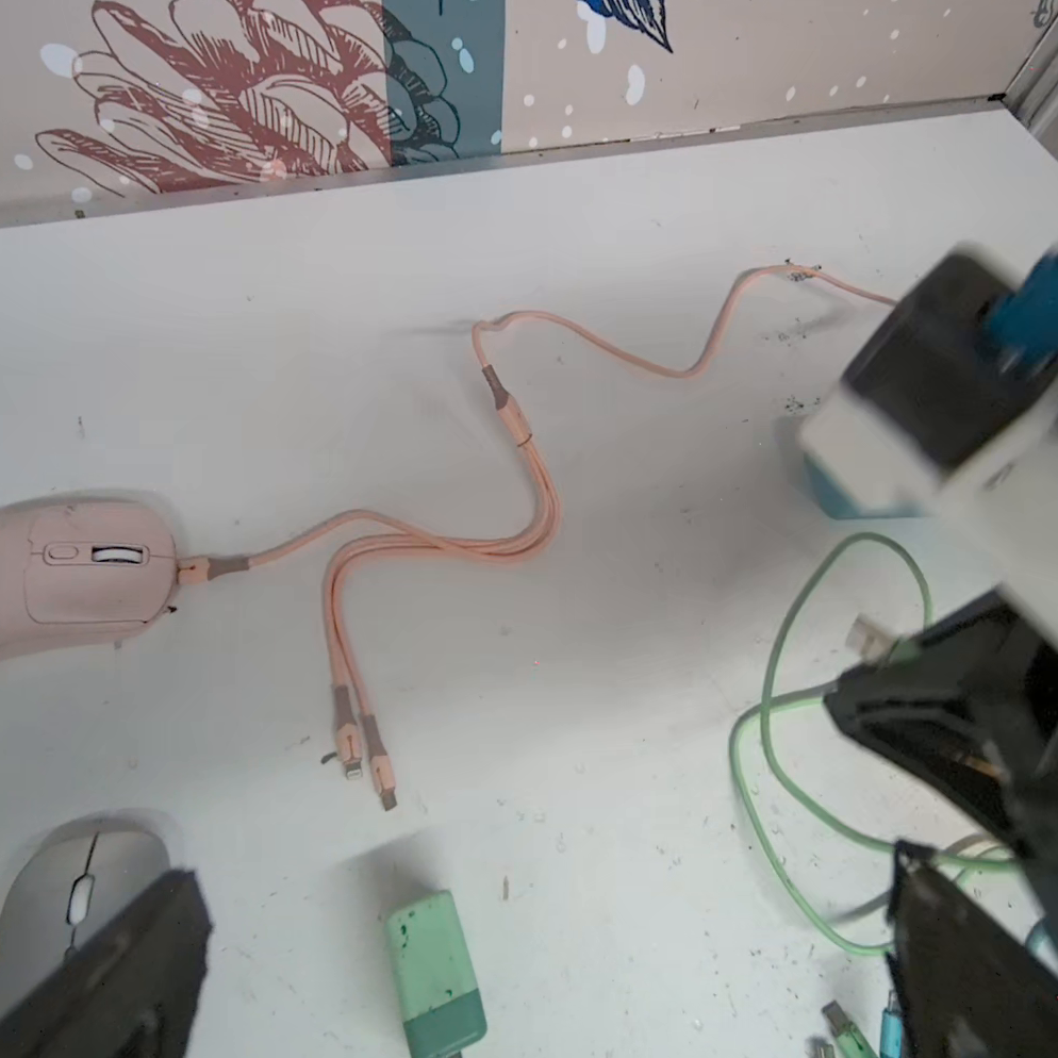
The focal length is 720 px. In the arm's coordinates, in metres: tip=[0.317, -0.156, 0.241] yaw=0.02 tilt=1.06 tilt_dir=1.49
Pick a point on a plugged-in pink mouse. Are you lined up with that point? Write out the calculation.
Plugged-in pink mouse: at (33, 583)
Spot straight below the gripper: (452, 962)
Error right in the image ≈ -0.180 m
Error up in the image ≈ 0.126 m
Image right, in the arm's axes = (cos(yaw), sin(yaw)) = (cos(0.02), sin(0.02)) = (1.000, 0.020)
Image up, in the arm's axes = (-sin(yaw), cos(yaw)) = (-0.020, 1.000)
Move = error right × image right + error up × image up = -0.180 × (1.000, 0.020) + 0.126 × (-0.020, 1.000) = (-0.183, 0.122) m
Target = tip + move = (0.317, -0.156) + (-0.183, 0.122) = (0.134, -0.034) m
Length of the move = √((-0.183)² + 0.122²) = 0.220 m
Lined up (within 0.02 m)? 0.220 ≥ 0.02, so no
